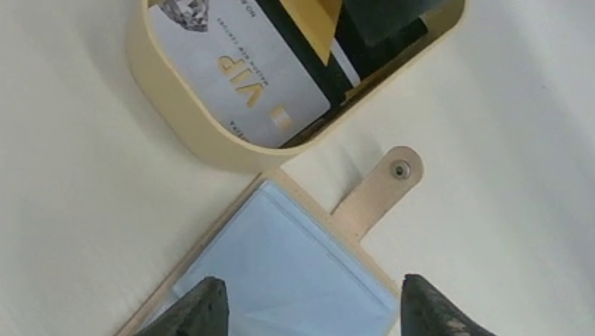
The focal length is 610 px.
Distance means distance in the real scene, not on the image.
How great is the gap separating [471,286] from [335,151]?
112mm

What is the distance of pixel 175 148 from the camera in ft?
0.934

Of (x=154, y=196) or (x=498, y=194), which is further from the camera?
(x=498, y=194)

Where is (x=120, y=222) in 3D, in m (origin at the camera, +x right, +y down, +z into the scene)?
(-0.076, 0.024, 0.263)

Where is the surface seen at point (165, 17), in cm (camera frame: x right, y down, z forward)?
(-6.0, -6.8, 28.5)

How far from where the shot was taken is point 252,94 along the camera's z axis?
11.47 inches

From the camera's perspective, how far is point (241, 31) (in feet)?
0.971

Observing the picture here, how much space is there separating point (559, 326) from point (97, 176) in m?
0.285

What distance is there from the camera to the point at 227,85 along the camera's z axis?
0.946ft

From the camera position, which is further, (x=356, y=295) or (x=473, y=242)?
(x=473, y=242)

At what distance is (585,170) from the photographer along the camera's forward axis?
1.375ft

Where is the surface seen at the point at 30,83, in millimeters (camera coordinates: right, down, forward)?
(-113, -35, 264)

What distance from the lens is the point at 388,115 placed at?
1.146 feet

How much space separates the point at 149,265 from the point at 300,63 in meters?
0.121

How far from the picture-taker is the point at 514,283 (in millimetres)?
358

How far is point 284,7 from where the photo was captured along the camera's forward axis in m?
0.313

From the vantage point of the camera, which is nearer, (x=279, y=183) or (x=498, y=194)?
(x=279, y=183)

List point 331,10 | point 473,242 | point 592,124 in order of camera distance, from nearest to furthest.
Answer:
point 331,10
point 473,242
point 592,124

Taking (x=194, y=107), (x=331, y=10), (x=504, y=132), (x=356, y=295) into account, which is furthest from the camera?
(x=504, y=132)

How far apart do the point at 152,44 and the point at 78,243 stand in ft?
0.287

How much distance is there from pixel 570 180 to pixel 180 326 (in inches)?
14.41

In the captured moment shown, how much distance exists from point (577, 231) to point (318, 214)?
0.659 ft

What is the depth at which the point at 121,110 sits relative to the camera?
0.278 metres
